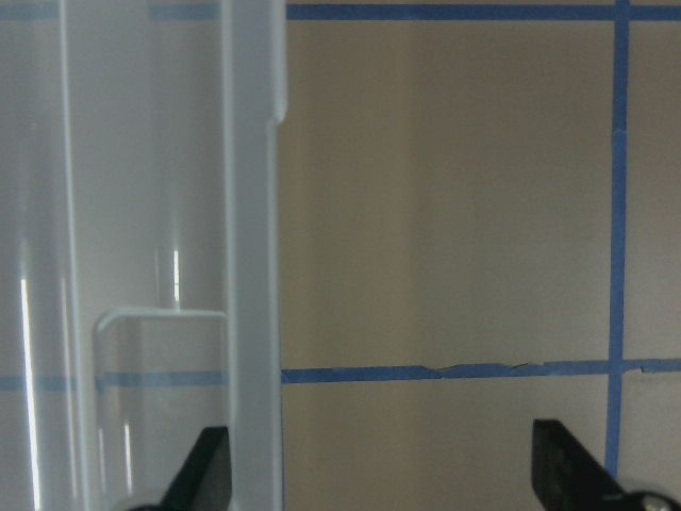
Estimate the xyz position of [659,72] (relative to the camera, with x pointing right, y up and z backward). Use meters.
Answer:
(0.209, 0.122, -0.324)

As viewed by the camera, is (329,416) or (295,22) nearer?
(295,22)

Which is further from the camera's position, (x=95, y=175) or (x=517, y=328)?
(x=517, y=328)

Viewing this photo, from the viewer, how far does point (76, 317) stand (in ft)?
1.074

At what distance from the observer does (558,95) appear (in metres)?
0.324

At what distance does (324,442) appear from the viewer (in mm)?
345

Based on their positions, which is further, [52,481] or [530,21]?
[52,481]

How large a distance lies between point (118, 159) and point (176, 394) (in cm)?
16.0

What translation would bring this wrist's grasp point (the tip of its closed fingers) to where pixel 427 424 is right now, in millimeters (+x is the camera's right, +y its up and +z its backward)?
(48, -59, -186)

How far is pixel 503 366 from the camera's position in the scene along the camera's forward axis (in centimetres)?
34.4

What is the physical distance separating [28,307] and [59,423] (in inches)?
3.23

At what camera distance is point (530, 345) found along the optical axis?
13.51 inches

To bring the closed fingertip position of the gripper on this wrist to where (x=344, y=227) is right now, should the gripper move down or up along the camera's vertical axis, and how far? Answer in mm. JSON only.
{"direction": "up", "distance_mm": 78}

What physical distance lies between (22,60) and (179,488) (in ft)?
1.012

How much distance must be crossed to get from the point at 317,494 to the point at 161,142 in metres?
0.263

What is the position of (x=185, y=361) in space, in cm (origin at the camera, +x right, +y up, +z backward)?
(-10.6, -7.0, -33.4)

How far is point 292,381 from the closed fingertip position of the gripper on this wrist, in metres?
0.186

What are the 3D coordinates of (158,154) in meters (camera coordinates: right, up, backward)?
(-0.118, 0.066, -0.317)

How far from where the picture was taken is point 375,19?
313mm

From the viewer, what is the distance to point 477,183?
32.8 centimetres

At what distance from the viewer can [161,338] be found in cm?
33.1

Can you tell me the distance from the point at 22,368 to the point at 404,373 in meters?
0.258

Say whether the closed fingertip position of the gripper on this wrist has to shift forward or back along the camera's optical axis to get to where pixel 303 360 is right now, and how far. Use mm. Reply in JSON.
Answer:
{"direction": "forward", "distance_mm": 177}

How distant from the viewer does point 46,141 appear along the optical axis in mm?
313

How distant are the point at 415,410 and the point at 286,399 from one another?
90 millimetres
